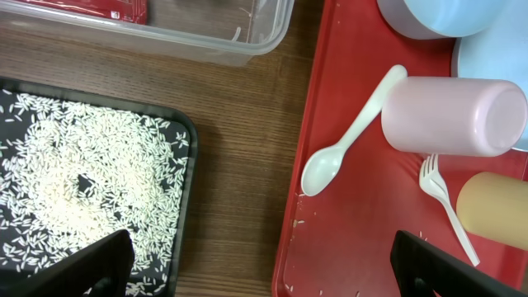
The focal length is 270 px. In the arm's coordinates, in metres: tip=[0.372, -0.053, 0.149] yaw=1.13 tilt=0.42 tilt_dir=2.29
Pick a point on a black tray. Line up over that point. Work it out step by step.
Black tray: pixel (15, 86)
Spot straight below the gripper: (232, 172)
Error right in the picture ≈ -0.173 m
Error up in the picture ≈ 0.073 m
Picture right, in the arm's axes = (cos(yaw), sin(yaw)) = (cos(1.13), sin(1.13)) = (0.427, 0.904)
Picture up, in the arm's axes = (-sin(yaw), cos(yaw)) = (-0.904, 0.427)
Move = error right · picture right + error up · picture up = -0.173 · (0.427, 0.904) + 0.073 · (-0.904, 0.427) = (-0.140, -0.125) m
New position = tip + move = (0.372, -0.053) + (-0.140, -0.125) = (0.232, -0.178) m
Length of the move = √((-0.140)² + (-0.125)²) = 0.188 m
Lined up to begin with (within 0.02 m)? 0.188 ≥ 0.02, so no
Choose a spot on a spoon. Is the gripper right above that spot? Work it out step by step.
Spoon: pixel (323, 164)
Spot straight below the gripper: (232, 172)
Error right in the picture ≈ 0.088 m
Error up in the picture ≈ 0.007 m
Picture right, in the arm's axes = (cos(yaw), sin(yaw)) = (cos(1.13), sin(1.13)) = (0.427, 0.904)
Picture up, in the arm's axes = (-sin(yaw), cos(yaw)) = (-0.904, 0.427)
Move = error right · picture right + error up · picture up = 0.088 · (0.427, 0.904) + 0.007 · (-0.904, 0.427) = (0.031, 0.083) m
New position = tip + move = (0.372, -0.053) + (0.031, 0.083) = (0.403, 0.030) m
Length of the move = √(0.031² + 0.083²) = 0.089 m
Lined up (within 0.02 m)? 0.089 ≥ 0.02, so no
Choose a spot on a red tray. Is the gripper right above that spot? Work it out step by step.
Red tray: pixel (373, 203)
Spot straight below the gripper: (232, 172)
Error right in the picture ≈ 0.148 m
Error up in the picture ≈ -0.035 m
Picture right, in the arm's axes = (cos(yaw), sin(yaw)) = (cos(1.13), sin(1.13)) = (0.427, 0.904)
Picture up, in the arm's axes = (-sin(yaw), cos(yaw)) = (-0.904, 0.427)
Move = error right · picture right + error up · picture up = 0.148 · (0.427, 0.904) + (-0.035) · (-0.904, 0.427) = (0.095, 0.119) m
New position = tip + move = (0.372, -0.053) + (0.095, 0.119) = (0.467, 0.066) m
Length of the move = √(0.095² + 0.119²) = 0.152 m
Lined up (within 0.02 m)? 0.152 ≥ 0.02, so no
